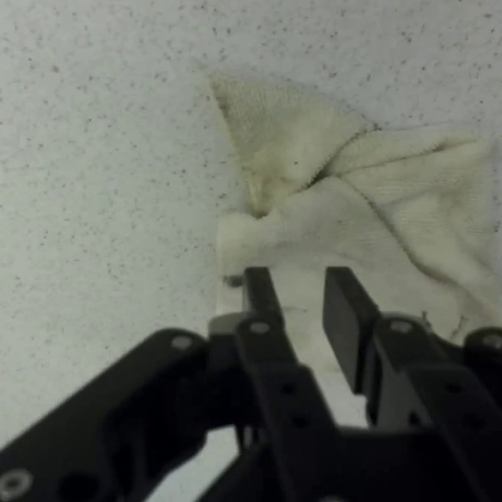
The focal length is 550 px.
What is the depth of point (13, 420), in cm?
41.0
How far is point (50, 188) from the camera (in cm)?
28.8
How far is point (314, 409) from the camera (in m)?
0.092
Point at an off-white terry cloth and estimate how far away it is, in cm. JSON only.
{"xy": [392, 218], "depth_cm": 27.6}
